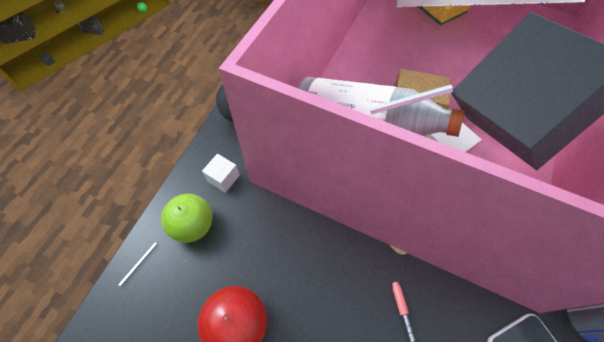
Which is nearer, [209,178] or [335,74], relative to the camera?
[209,178]

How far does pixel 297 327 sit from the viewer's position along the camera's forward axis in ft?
1.302

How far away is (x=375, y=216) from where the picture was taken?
39.2cm

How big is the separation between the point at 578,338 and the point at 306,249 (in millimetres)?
333

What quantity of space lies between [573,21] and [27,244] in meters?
1.600

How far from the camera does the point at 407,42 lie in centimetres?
61.8

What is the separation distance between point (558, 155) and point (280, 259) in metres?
0.432

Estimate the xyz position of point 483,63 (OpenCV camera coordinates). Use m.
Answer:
(0.182, -0.108, 0.339)

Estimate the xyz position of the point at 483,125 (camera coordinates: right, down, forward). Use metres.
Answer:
(0.195, -0.049, 0.363)

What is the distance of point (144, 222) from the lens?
1.490 ft

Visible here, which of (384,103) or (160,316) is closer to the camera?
(384,103)

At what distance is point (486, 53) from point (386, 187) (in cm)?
43.7

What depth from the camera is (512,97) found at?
31.5cm

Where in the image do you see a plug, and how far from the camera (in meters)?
(403, 309), 0.399 meters

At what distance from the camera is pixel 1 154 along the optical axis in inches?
50.53

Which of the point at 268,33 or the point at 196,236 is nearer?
the point at 268,33

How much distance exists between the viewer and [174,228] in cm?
40.0

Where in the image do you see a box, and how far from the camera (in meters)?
[535,89], 0.305 meters

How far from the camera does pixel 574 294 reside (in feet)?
1.098
